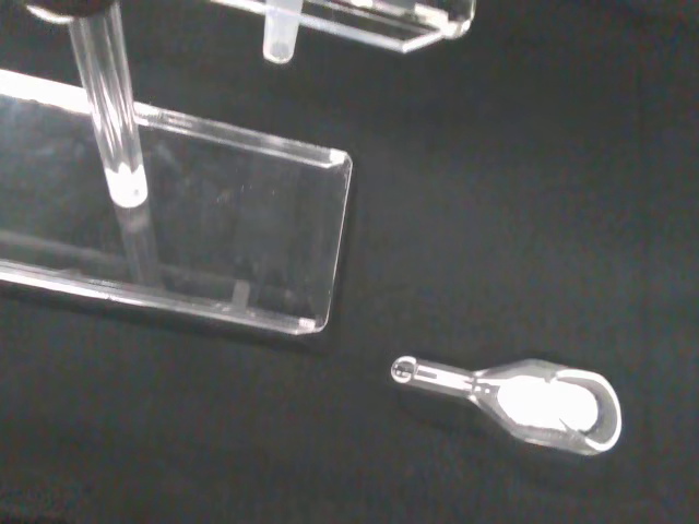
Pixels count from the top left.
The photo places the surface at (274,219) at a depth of 12.6 inches.
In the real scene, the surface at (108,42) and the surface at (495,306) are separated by 8.2 inches, point to point.
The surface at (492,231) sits 13.6 inches from the camera.
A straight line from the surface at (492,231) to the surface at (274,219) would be 4.4 inches long.
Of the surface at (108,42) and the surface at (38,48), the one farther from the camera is the surface at (38,48).
